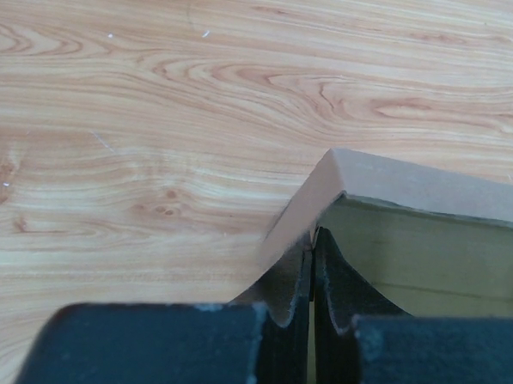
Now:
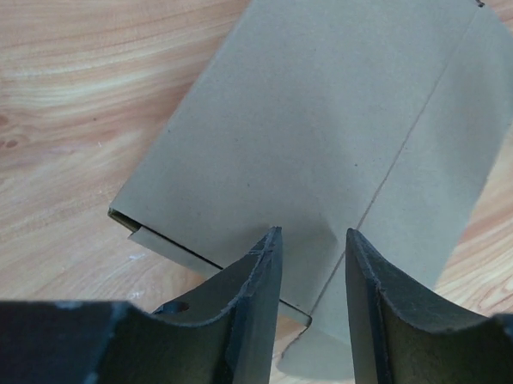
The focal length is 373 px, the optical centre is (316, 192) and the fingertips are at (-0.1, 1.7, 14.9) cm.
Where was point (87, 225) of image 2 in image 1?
[185, 293]
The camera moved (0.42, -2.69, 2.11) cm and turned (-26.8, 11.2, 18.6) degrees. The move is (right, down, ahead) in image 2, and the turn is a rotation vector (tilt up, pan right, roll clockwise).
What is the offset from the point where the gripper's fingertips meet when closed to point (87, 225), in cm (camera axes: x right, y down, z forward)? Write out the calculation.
In image 1: (185, 293)
Lens distortion: small
Corrected for the turn = (185, 293) rotated by (26.8, -11.2, -18.6) degrees = (117, 169)
Parallax in y = 169 - 225 = -56 px
Pixels from centre = 169 - 192 = -23 px
Depth = (focal length · move down - pixels from centre · move ahead) / parallax = (373 · (-2.69) - (-23) · 2.11) / (-56) = (-1003.37 - (-48.53)) / (-56) = -954.84 / (-56) = 17.1 cm
Right of the camera ≈ -10.7 cm
Down from the camera ≈ 1.5 cm
Offset = (right, down, depth) - fingertips = (-10.7, 1.5, 17.1) - (-0.1, 1.7, 14.9) = (-10.6, -0.2, 2.2) cm
Between the fingers? no
